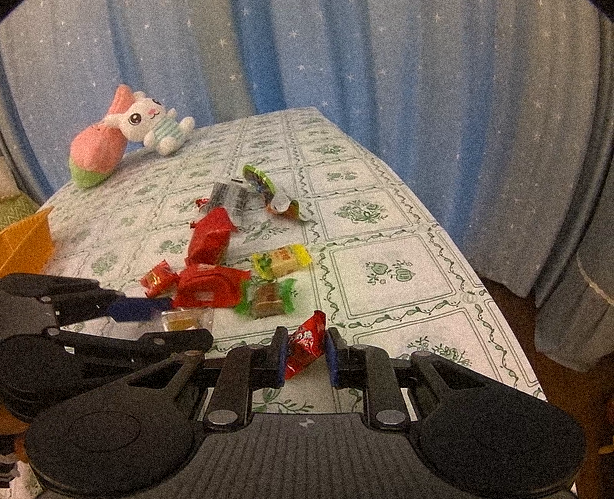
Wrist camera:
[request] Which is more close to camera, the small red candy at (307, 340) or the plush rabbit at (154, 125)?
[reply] the small red candy
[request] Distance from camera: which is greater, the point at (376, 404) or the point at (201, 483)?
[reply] the point at (376, 404)
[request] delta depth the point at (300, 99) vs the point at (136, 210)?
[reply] roughly 0.355 m
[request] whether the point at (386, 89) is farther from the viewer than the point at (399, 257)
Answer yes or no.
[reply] yes
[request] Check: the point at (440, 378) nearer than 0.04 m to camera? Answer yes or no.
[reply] no
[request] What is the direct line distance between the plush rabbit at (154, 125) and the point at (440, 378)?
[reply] roughly 0.650 m
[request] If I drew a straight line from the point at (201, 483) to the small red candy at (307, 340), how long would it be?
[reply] roughly 0.101 m
